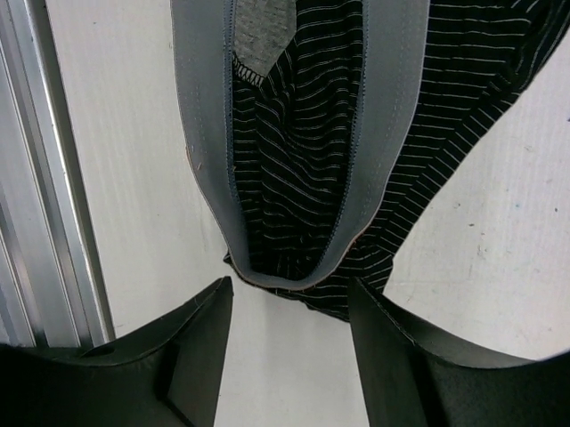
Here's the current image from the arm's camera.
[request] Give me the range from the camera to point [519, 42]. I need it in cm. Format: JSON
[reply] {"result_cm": 14.1}
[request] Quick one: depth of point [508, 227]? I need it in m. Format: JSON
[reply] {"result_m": 0.178}
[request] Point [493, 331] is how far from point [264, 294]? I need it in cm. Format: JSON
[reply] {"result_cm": 13.1}
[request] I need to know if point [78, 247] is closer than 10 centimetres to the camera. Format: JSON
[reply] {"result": false}
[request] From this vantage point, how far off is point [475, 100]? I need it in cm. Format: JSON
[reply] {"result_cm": 15.0}
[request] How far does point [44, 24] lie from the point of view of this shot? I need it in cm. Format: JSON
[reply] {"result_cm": 16.1}
